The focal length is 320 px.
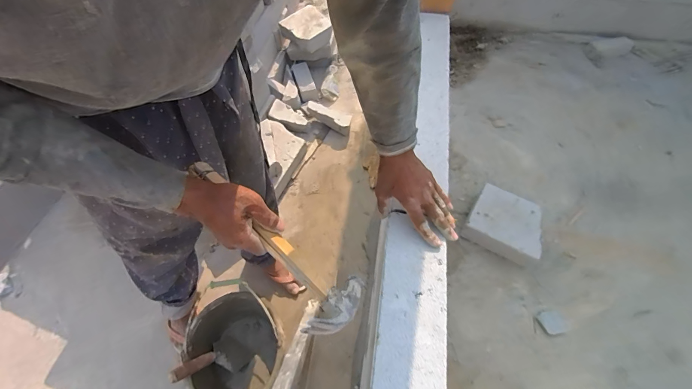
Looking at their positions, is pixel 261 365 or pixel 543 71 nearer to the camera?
pixel 261 365

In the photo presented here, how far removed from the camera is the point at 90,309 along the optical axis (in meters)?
1.12

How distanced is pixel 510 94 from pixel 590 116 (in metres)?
0.40

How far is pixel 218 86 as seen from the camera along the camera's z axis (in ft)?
1.55

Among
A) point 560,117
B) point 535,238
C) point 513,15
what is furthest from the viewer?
point 513,15

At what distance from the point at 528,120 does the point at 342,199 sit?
3.158 ft

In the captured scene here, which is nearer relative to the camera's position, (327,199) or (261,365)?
(261,365)

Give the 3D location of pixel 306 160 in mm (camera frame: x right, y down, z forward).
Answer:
(-171, -147, 1369)

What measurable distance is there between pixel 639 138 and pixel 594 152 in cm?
19.2

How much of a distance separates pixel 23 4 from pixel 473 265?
119.2cm

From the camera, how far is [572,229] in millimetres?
1183

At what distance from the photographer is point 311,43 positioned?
149.3 cm

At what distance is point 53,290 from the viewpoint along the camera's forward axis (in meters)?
1.14

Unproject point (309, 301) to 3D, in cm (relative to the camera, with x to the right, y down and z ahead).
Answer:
(-12.6, 36.7, 108.8)

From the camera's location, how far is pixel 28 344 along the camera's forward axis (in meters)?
1.05

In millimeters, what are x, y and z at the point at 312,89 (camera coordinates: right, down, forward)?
(-163, -506, 1537)

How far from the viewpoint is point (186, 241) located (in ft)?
2.55

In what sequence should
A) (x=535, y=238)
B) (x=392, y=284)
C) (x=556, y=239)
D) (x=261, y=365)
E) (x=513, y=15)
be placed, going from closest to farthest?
(x=392, y=284), (x=261, y=365), (x=535, y=238), (x=556, y=239), (x=513, y=15)

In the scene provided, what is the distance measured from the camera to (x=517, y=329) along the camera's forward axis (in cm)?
103.7

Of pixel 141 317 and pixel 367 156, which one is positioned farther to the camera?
pixel 367 156

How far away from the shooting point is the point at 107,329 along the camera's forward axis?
1.08 meters

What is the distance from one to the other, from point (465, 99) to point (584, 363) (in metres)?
1.15

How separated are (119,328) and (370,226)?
931 millimetres
